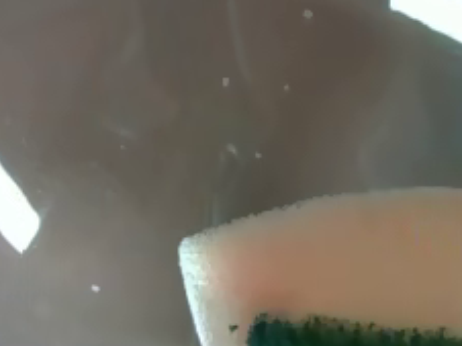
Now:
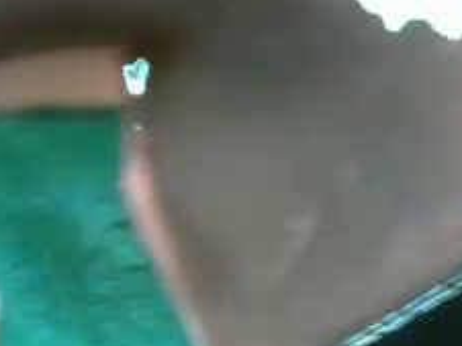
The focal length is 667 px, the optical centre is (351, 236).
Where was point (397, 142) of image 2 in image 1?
out of view
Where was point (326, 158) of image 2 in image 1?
out of view
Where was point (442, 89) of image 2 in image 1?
out of view
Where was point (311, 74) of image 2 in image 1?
out of view
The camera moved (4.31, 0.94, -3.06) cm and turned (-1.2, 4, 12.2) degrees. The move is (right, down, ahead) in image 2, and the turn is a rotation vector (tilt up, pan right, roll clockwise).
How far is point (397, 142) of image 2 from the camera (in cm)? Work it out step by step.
In image 1: out of view, so can't triangulate
Depth by eye ~ 19.6 cm
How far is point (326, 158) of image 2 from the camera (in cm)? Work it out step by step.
In image 1: out of view, so can't triangulate
Depth by eye ~ 19.3 cm
